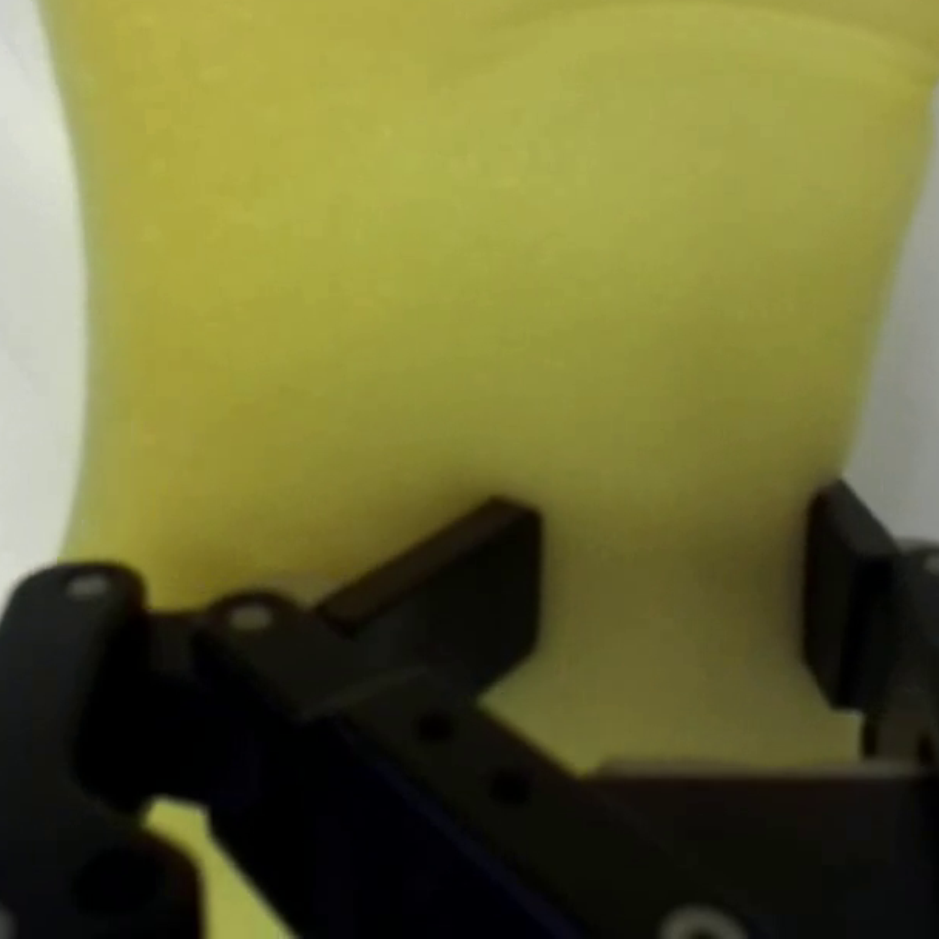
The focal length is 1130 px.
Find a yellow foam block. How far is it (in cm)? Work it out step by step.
Position in the image: (498, 77)
Edge pixels: (93, 296), (884, 296)
Size in pixels = 884 - 93 = 791 px
Actual size: about 11.3 cm
Distance = focal length * actual size / size in pixels = 1130 * 11.3 / 791 = 16.1 cm
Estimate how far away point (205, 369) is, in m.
0.16
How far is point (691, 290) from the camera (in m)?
0.16
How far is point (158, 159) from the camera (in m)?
0.15
